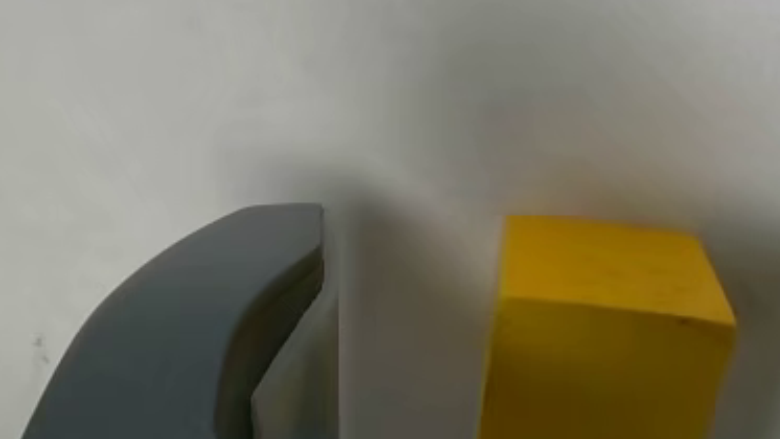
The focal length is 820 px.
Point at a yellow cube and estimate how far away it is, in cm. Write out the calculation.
Pixel: (603, 356)
Endpoints: (490, 342), (726, 374)
Span in the image = sqrt((726 - 490)^2 + (374 - 342)^2) = 238 px
Physical span ≈ 3.9 cm
Depth = focal length * physical span / span in the image = 820 * 3.9 / 238 = 13.4 cm
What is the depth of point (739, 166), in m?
0.15
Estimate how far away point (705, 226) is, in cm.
16.2
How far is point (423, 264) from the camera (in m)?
0.18
